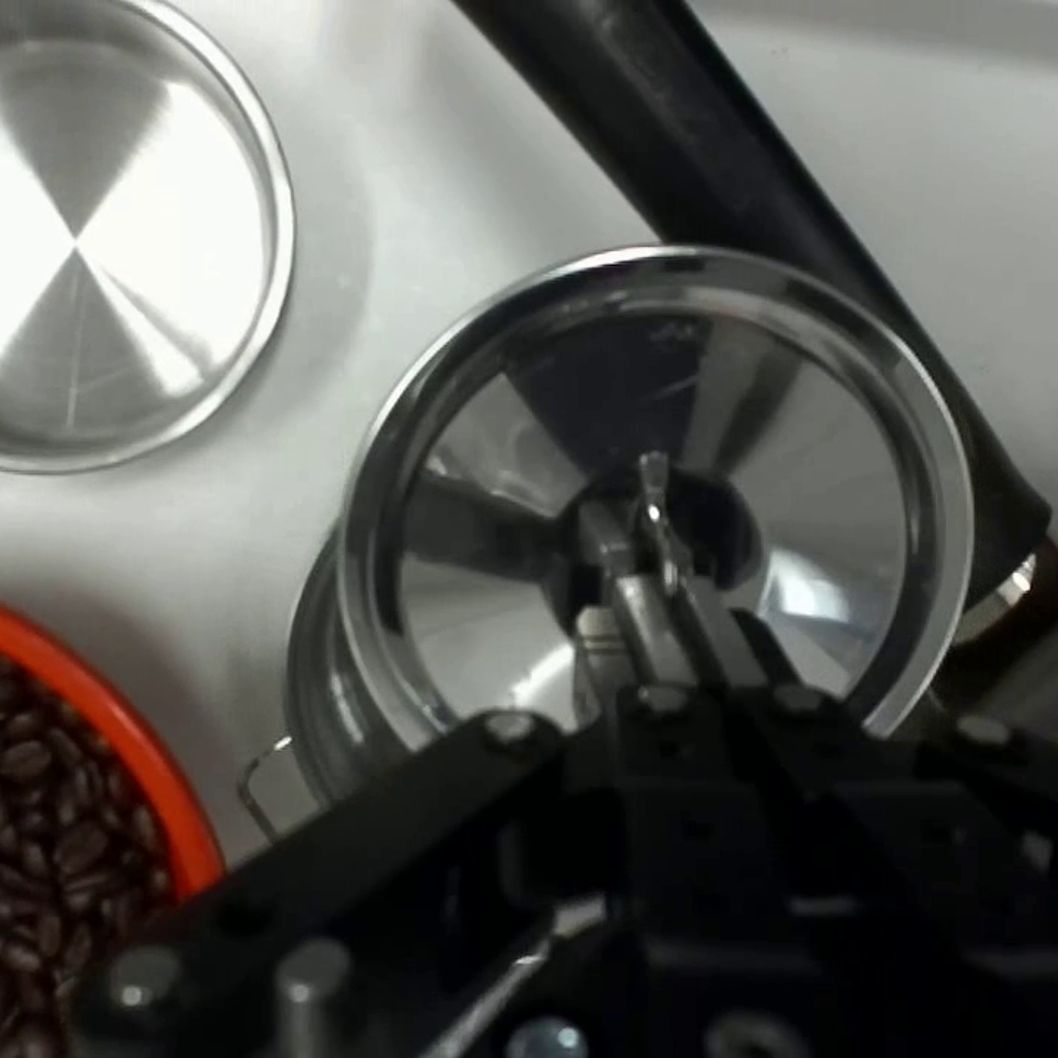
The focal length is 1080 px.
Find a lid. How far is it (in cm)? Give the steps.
Location: (673, 350)
Endpoints: (347, 501), (967, 484)
Apparent span = √((967 − 347)² + (501 − 484)²) = 620 px
Physical span ≈ 10.3 cm
Distance from the camera = focal length × physical span / apparent span = 1080 × 10.3 / 620 = 17.9 cm
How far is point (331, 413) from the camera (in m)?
0.246
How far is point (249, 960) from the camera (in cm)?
8.8
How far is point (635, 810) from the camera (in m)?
0.101
